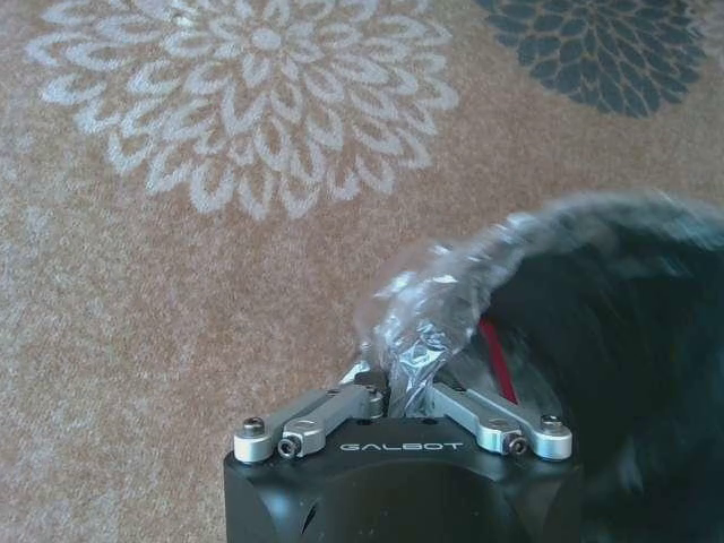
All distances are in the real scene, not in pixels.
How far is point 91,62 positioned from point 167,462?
15.29 inches

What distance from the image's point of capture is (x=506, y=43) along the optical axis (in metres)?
0.579

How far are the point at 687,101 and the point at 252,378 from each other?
2.261 ft

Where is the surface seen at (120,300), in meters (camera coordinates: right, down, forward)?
(-0.208, 0.019, 0.379)

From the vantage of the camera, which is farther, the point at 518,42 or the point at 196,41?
the point at 518,42

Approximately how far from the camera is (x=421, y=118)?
0.511m

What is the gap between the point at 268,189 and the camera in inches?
17.39

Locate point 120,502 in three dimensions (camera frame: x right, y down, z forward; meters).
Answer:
(-0.185, 0.171, 0.336)

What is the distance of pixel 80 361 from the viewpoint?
0.359 meters

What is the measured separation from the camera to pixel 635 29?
0.646 m

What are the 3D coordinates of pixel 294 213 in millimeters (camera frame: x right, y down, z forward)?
(-68, -64, 440)

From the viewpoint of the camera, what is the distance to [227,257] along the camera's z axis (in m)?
0.412

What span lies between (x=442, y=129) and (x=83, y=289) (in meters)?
0.400

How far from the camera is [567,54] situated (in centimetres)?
59.8

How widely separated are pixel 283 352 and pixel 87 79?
330 mm

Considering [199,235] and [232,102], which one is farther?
[232,102]

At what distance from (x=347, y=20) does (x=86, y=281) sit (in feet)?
1.339

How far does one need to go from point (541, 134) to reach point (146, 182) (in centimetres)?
44.9

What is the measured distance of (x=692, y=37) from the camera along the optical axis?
66.9cm

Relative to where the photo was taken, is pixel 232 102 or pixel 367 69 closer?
pixel 232 102

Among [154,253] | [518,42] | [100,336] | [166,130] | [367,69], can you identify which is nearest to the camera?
[100,336]

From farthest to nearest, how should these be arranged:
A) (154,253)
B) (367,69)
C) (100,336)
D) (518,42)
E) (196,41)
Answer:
(518,42), (367,69), (196,41), (154,253), (100,336)

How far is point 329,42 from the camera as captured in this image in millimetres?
514
